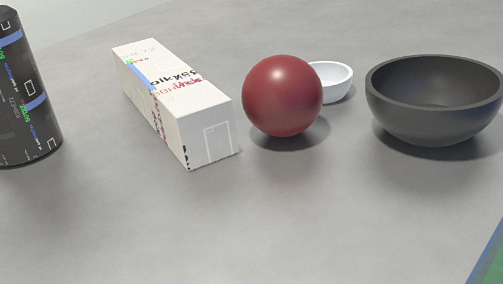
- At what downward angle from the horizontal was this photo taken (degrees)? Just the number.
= 31
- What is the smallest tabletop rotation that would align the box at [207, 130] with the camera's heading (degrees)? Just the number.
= 25
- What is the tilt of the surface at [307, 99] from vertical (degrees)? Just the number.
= 14
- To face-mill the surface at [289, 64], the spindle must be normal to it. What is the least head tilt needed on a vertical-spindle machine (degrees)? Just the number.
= 22
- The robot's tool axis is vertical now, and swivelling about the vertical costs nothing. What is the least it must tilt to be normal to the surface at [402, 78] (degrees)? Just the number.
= 73
